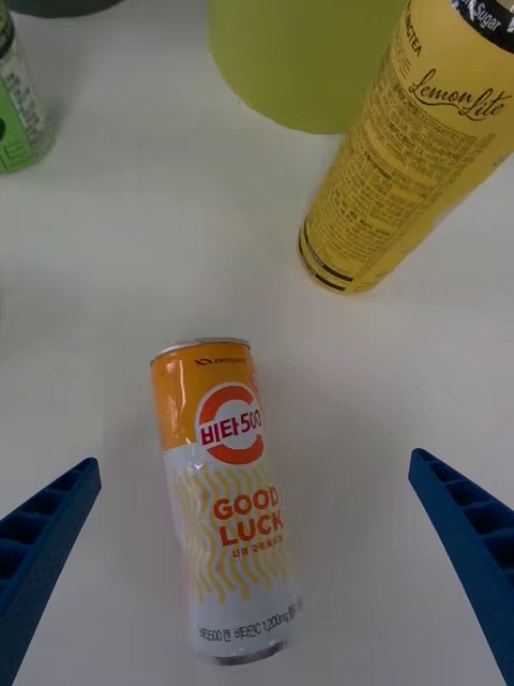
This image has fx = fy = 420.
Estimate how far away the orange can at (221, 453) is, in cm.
16.9
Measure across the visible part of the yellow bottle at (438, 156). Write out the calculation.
Physical size ~ 5.6 cm
Endpoints: (358, 118), (484, 178)
Size in pixels = sqrt((484 - 358)**2 + (178 - 118)**2) = 140 px
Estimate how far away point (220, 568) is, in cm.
16.8
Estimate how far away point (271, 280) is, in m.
0.268
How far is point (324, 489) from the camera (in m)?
0.236
